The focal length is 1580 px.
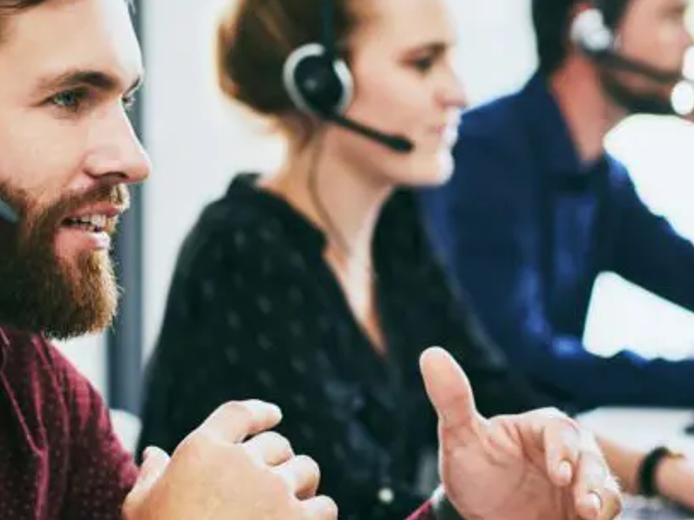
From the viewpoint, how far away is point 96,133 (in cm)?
103

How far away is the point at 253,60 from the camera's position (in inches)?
75.3

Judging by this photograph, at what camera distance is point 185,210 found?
3.17 metres

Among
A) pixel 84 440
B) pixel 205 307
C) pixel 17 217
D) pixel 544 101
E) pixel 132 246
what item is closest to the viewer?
pixel 17 217

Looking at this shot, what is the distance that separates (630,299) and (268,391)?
8.55ft

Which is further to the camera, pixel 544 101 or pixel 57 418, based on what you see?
pixel 544 101

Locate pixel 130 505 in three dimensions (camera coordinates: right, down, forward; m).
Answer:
(-0.13, 0.15, 0.94)

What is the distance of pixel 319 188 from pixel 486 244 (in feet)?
1.80

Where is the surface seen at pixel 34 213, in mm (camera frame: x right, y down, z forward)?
(-202, -30, 1022)

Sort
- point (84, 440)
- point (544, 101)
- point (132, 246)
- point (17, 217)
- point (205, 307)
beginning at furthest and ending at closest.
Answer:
point (132, 246) → point (544, 101) → point (205, 307) → point (84, 440) → point (17, 217)

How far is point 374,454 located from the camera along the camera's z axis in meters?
1.68

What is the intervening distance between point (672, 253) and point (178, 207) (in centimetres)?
101

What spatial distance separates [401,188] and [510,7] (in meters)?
2.30

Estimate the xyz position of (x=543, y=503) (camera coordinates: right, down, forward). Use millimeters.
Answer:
(136, 170, 1095)

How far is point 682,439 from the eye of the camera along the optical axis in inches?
80.0

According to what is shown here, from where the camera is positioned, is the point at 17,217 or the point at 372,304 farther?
the point at 372,304

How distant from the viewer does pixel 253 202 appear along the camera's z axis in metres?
1.76

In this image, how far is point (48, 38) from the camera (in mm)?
1011

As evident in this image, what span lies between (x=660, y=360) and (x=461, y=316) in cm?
41

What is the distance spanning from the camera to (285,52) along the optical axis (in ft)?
6.21

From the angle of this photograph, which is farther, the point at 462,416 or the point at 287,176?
the point at 287,176

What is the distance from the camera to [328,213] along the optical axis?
1.90 m
